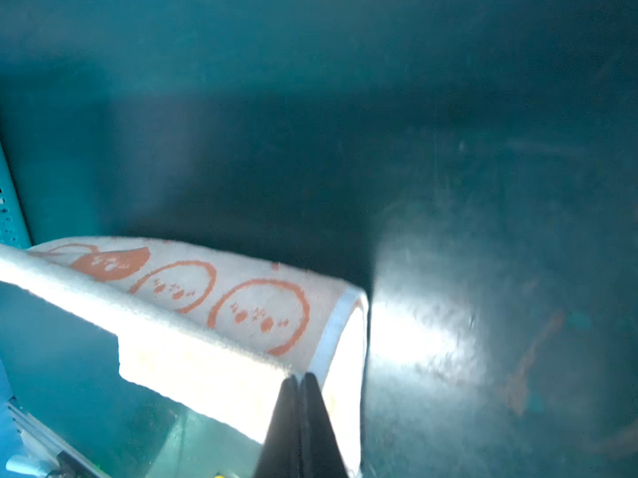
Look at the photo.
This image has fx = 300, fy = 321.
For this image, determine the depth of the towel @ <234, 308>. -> Roughly 0.152m from the viewpoint.
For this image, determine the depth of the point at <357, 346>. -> Roughly 0.183m from the viewpoint.
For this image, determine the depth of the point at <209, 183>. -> Roughly 0.196m from the viewpoint.
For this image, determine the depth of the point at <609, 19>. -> Roughly 0.108m from the viewpoint.
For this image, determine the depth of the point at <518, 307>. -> Roughly 0.148m from the viewpoint.
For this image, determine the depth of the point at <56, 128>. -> Roughly 0.244m from the viewpoint.
